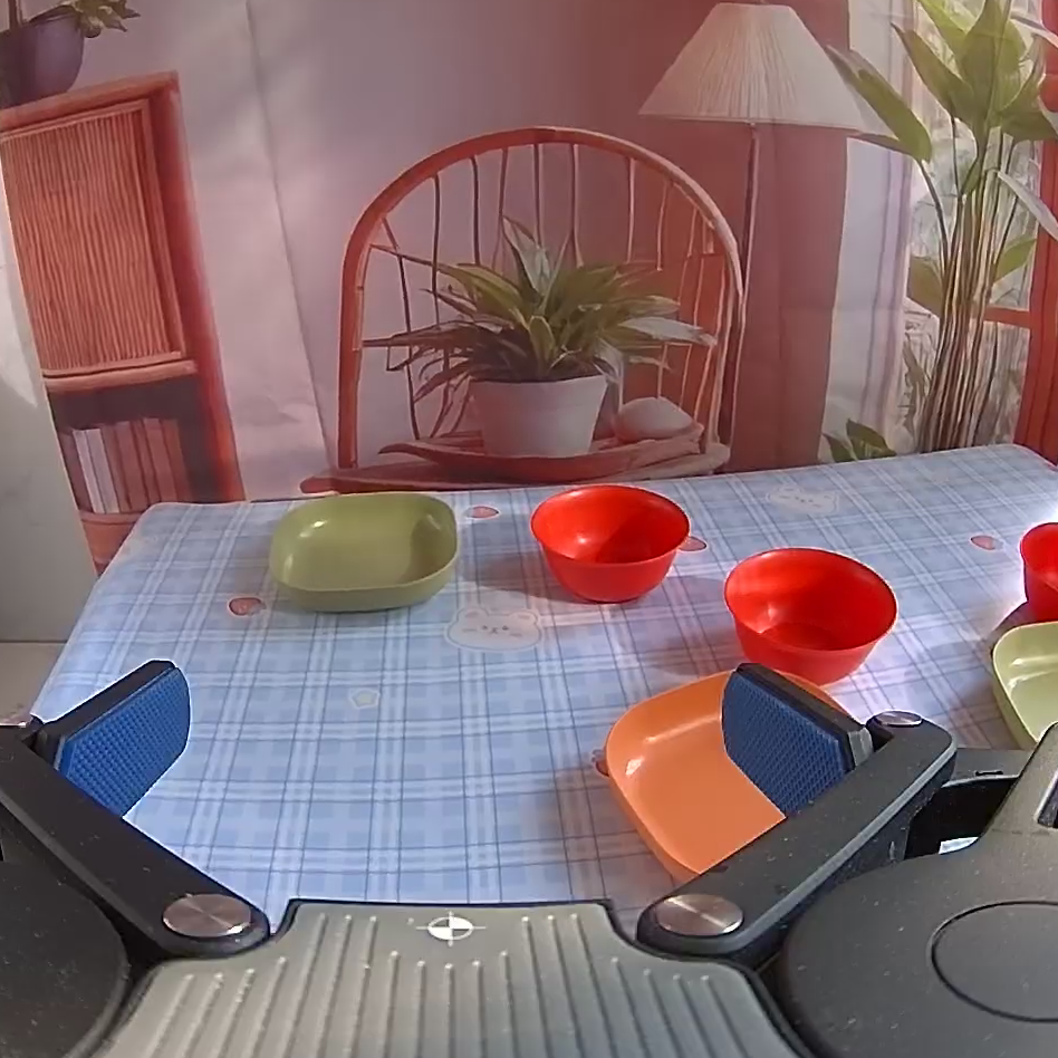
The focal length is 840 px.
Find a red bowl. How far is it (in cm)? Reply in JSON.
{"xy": [600, 529], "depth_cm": 67.1}
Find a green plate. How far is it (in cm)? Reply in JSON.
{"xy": [358, 550], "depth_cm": 70.5}
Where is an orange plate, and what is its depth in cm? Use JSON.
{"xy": [693, 807], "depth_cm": 42.6}
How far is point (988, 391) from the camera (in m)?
0.882
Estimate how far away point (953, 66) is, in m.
0.713
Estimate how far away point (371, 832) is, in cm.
43.7
